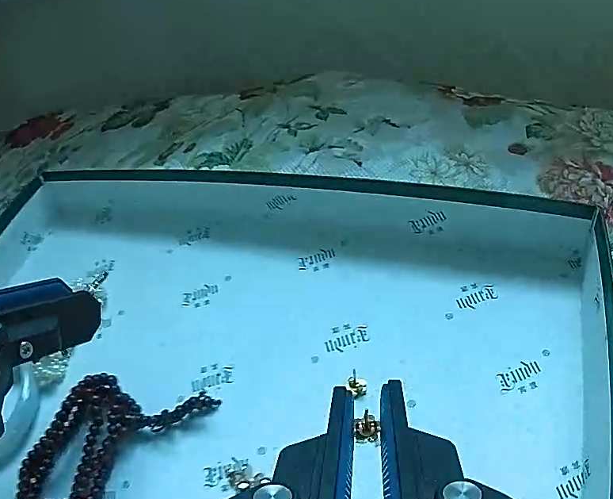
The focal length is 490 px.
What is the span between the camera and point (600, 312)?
0.527 feet

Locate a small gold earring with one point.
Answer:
(364, 424)

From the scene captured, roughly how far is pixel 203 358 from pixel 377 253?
95 millimetres

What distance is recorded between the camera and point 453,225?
21.4cm

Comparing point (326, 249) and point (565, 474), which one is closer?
point (565, 474)

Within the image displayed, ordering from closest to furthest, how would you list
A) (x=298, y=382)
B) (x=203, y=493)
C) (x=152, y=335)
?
(x=203, y=493)
(x=298, y=382)
(x=152, y=335)

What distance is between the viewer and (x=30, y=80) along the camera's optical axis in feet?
1.697

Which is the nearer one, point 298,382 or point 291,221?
point 298,382

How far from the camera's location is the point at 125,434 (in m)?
0.180

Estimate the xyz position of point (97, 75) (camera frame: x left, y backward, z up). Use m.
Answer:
(0.230, -0.468, 0.187)

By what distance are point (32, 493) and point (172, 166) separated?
9.05 inches

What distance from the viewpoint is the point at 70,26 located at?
0.462 m

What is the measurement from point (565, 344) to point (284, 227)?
14.6 centimetres

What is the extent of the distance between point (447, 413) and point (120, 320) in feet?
0.530

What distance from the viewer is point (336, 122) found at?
0.327 m

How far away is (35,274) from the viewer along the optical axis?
0.272 m

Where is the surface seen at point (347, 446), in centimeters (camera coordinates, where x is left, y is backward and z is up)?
(-0.8, -9.3, -4.0)

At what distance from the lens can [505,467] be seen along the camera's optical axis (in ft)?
0.487
